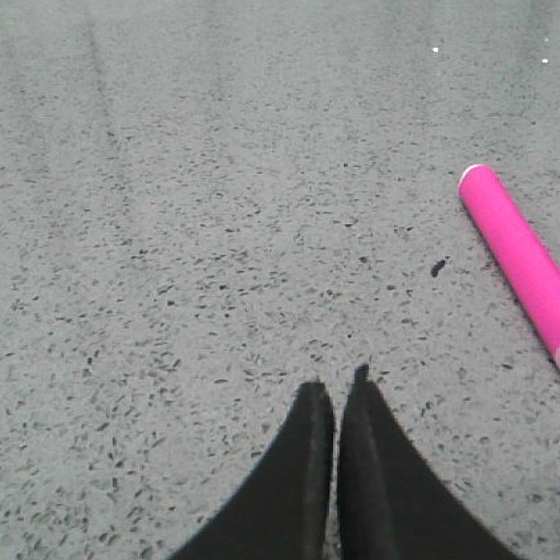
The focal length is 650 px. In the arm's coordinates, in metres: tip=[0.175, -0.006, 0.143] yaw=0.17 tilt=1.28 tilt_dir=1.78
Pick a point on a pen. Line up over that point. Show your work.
Pen: pixel (559, 307)
Going straight down, the gripper lands at: (351, 551)
Error right in the image ≈ 0.061 m
Error up in the image ≈ 0.064 m
Image right, in the arm's axes = (cos(yaw), sin(yaw)) = (cos(0.17), sin(0.17)) = (0.986, 0.169)
Image up, in the arm's axes = (-sin(yaw), cos(yaw)) = (-0.169, 0.986)
Move = error right × image right + error up × image up = 0.061 × (0.986, 0.169) + 0.064 × (-0.169, 0.986) = (0.049, 0.073) m
Target = tip + move = (0.175, -0.006) + (0.049, 0.073) = (0.224, 0.067) m
Length of the move = √(0.049² + 0.073²) = 0.088 m
Lined up before the move (within 0.02 m)? 0.088 ≥ 0.02, so no
